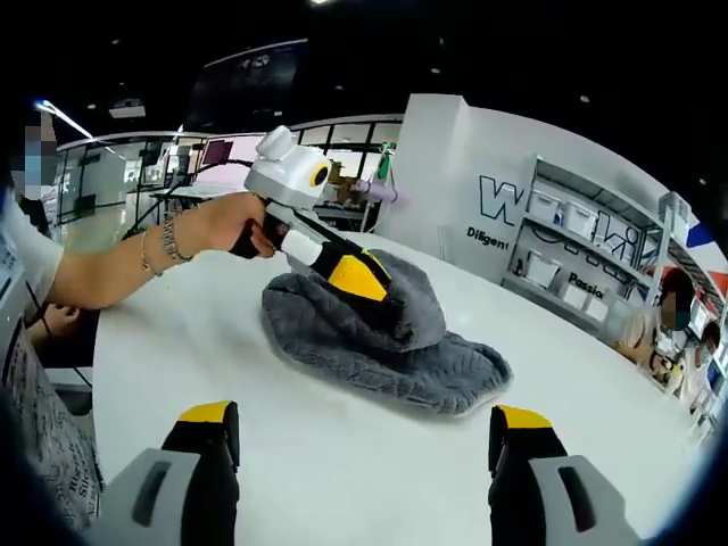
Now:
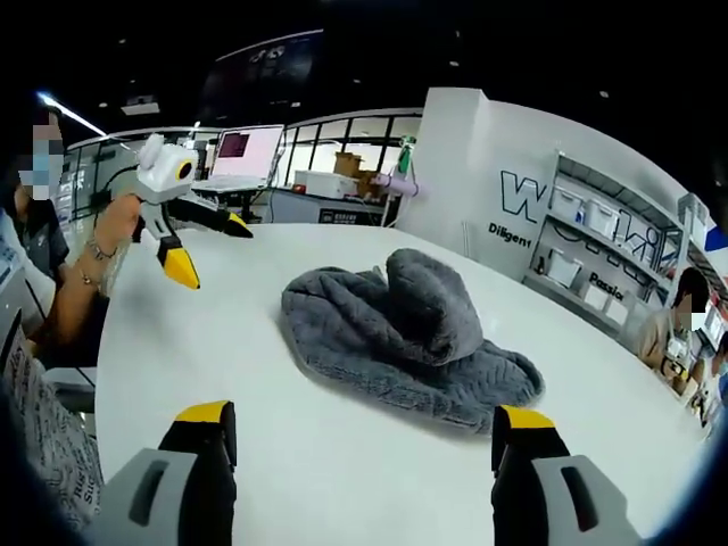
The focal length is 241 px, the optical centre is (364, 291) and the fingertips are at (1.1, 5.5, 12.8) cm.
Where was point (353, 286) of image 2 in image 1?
[326, 283]
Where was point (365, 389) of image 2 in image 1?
[335, 372]
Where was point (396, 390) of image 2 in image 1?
[363, 373]
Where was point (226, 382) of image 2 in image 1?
[214, 376]
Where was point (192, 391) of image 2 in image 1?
[184, 388]
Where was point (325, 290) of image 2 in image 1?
[302, 288]
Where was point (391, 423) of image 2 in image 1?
[362, 405]
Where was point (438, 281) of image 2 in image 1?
[403, 278]
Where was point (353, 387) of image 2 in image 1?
[324, 371]
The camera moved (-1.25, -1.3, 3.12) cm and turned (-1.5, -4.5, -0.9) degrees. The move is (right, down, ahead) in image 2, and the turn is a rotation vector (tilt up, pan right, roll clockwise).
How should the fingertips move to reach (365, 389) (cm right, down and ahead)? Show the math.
In image 1: (335, 372)
Lens distortion: small
With the camera's turn undone = (335, 372) rotated by (1.5, 4.5, 0.9) degrees = (353, 364)
Parallax in y = 364 − 389 = -25 px
Pixels from centre = 364 − 291 = 73 px
Depth = (focal length × move down − pixels from centre × move ahead) / parallax = (241 × (-1.3) − 73 × 3.12) / (-25) = (-313.3 − 227.76) / (-25) = -541.06 / (-25) = 21.6 cm
Right of the camera ≈ 0.1 cm
Down from the camera ≈ 9.3 cm
From the fingertips = (right, down, depth) − fingertips = (0.1, 9.3, 21.6) − (1.1, 5.5, 12.8) = (-1.0, 3.8, 8.8) cm
Would the fingertips close on that exact spot? no
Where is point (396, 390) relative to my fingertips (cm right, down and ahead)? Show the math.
In image 1: (363, 373)
Lens distortion: too large to triangulate
Depth ≈ 21.6 cm
Right of the camera ≈ 3.1 cm
Down from the camera ≈ 9.5 cm
From the fingertips = (right, down, depth) − fingertips = (3.1, 9.5, 21.6) − (1.1, 5.5, 12.8) = (2.0, 4.0, 8.8) cm
Would the fingertips close on that exact spot? no
